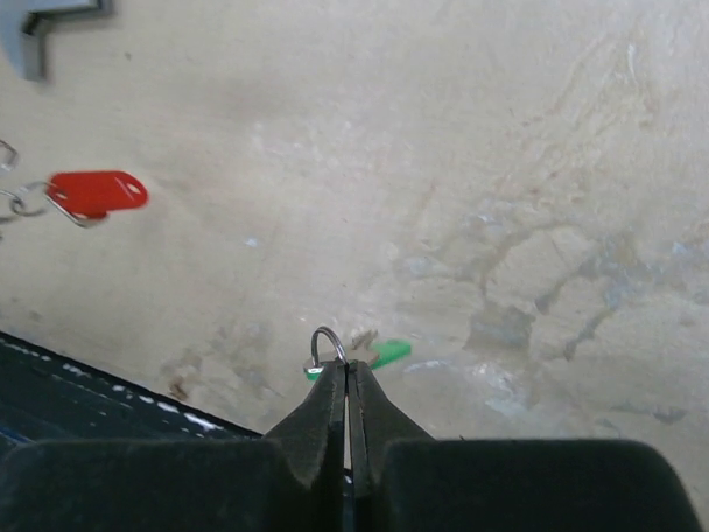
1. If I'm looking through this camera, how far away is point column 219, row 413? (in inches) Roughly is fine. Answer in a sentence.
The photo places point column 219, row 413 at a depth of 10 inches.
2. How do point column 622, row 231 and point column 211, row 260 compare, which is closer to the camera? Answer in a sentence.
Between point column 622, row 231 and point column 211, row 260, the lens is nearest to point column 622, row 231.
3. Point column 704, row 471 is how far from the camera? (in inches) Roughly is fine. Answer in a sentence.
Point column 704, row 471 lies at roughly 7 inches from the camera.
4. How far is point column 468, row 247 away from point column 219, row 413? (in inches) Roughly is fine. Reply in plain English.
Straight-line distance, point column 468, row 247 to point column 219, row 413: 6 inches.
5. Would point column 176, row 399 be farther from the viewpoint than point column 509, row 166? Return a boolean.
True
